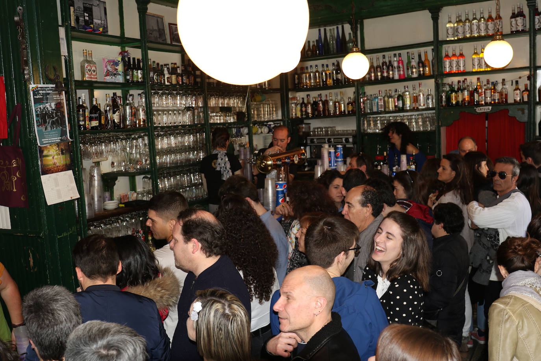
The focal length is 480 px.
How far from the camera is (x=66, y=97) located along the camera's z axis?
163 inches

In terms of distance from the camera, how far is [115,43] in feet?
18.1

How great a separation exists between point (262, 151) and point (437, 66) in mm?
2981

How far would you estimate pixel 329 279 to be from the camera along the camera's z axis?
1.99 metres

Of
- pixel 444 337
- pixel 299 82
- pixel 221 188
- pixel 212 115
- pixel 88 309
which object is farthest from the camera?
pixel 299 82

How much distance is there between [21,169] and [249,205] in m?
2.10

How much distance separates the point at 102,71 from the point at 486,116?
5.35 meters

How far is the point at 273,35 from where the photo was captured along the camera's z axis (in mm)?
1341

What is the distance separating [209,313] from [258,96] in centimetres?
608

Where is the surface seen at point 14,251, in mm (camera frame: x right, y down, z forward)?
(-2230, 620, 4199)

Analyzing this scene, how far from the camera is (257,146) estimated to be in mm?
7836

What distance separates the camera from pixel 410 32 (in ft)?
24.4

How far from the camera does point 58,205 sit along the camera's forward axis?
4066 millimetres

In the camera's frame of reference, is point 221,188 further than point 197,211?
Yes

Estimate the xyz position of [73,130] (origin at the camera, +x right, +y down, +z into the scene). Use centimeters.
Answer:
(-174, -44, 425)

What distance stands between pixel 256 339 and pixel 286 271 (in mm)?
792

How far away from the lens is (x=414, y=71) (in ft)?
24.1

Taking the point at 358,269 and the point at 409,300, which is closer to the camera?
the point at 409,300

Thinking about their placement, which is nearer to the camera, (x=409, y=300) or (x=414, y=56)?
(x=409, y=300)

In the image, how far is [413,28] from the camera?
24.3ft

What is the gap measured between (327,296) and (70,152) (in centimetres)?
307

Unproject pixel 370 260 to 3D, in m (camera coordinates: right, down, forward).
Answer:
(0.59, 0.47, 2.84)

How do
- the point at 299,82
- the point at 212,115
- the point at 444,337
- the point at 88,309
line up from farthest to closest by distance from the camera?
the point at 299,82
the point at 212,115
the point at 88,309
the point at 444,337
